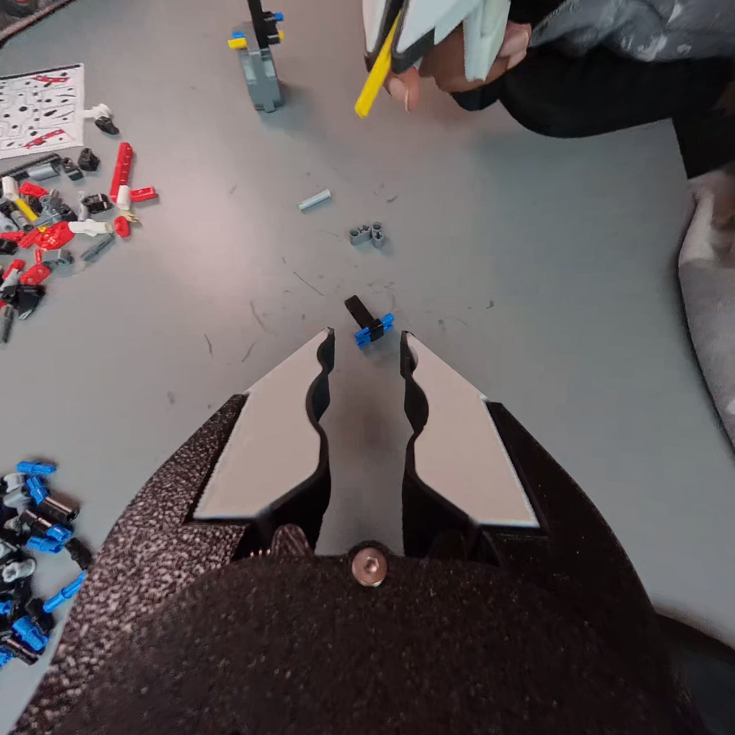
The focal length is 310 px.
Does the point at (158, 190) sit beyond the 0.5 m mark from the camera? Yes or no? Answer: no
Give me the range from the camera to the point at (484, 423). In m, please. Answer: approximately 0.086 m
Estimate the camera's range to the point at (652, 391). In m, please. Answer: approximately 0.171 m
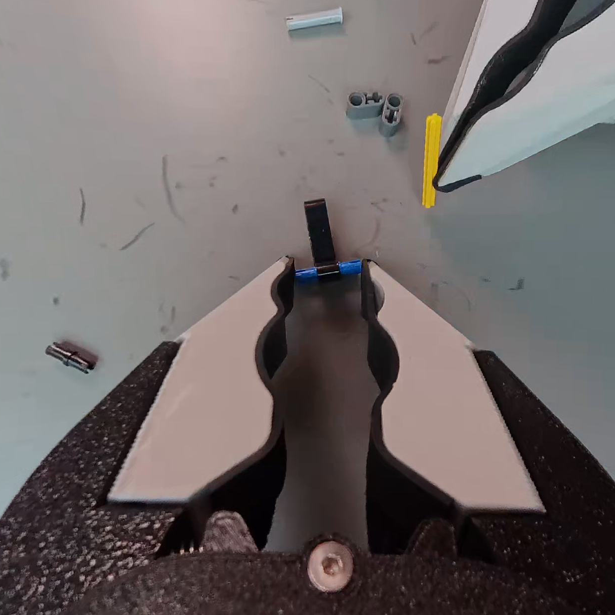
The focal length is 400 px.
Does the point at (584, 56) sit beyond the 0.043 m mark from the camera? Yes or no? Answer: yes
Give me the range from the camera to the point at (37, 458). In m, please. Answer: approximately 0.144 m
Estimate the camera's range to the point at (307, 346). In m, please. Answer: approximately 0.150 m
